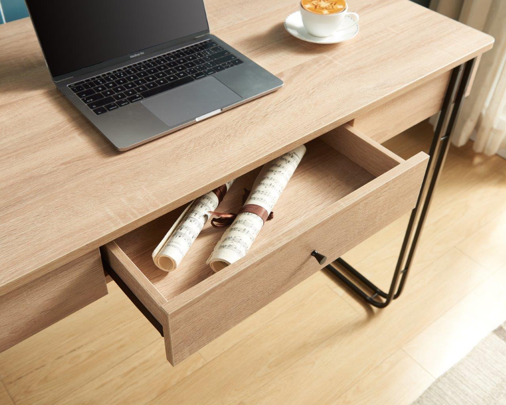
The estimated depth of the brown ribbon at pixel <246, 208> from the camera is 118.4 centimeters.
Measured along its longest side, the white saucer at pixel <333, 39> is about 12.7 centimeters.
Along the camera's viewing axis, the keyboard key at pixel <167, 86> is 124.7 centimeters out.
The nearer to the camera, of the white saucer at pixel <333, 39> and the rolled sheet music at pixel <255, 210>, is the rolled sheet music.
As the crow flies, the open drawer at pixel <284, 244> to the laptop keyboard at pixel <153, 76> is 36.3 centimeters.
